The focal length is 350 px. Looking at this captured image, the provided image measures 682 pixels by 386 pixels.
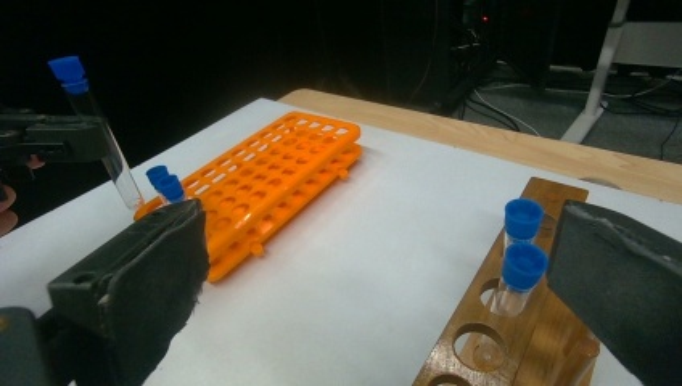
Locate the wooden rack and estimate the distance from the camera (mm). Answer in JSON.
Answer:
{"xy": [515, 338], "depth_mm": 159}

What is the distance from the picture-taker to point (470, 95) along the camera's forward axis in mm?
1868

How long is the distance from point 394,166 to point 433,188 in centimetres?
6.4

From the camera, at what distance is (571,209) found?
76mm

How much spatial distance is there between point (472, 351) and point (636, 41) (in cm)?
158.9

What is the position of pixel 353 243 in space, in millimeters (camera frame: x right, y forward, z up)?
(12, 339, -50)

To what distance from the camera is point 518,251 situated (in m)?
0.150

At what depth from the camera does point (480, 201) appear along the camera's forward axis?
0.353 meters

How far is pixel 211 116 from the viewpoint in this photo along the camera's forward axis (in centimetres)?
118.3

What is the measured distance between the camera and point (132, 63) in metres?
0.915

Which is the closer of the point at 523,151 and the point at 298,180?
the point at 298,180

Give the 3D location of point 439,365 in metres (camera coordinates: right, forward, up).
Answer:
(0.045, 0.156, -0.078)

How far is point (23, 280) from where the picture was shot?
0.379 metres

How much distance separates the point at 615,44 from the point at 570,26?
1.848ft

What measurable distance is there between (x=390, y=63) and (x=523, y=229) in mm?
1533

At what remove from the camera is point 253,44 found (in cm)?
129.8

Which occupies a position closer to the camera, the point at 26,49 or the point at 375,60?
the point at 26,49

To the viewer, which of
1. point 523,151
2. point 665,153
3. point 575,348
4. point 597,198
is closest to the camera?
point 575,348
